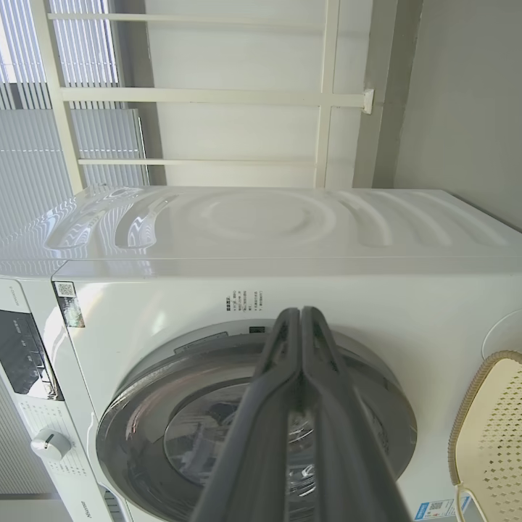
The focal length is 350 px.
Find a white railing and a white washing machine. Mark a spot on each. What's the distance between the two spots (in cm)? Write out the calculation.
White railing: at (323, 98), depth: about 100.0 cm
White washing machine: at (130, 296), depth: about 40.9 cm
Offset across the image: about 57.5 cm
Depth offset = 100.0 - 40.9 = 59.1 cm
Straight-line distance = sqrt(offset across the image^2 + depth offset^2) = sqrt(57.5^2 + 59.1^2) = 82.5 cm
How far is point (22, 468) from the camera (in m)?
1.538
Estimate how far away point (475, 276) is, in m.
0.426
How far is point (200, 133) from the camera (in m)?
1.053
